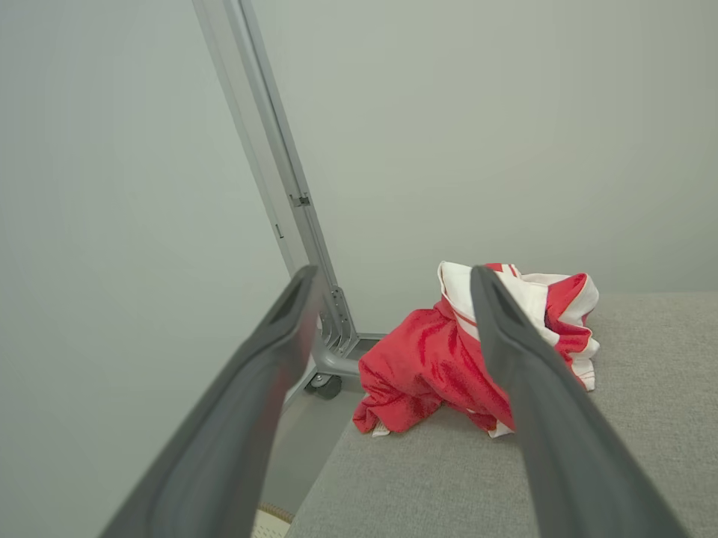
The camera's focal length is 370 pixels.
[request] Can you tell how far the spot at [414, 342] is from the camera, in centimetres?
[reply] Approx. 33.5 centimeters.
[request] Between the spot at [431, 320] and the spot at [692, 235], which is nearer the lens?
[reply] The spot at [431, 320].
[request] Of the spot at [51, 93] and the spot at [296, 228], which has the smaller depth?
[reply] The spot at [51, 93].
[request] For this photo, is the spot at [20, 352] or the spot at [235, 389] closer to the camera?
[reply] The spot at [235, 389].
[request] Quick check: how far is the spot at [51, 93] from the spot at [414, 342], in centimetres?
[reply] Approx. 54.4 centimeters.
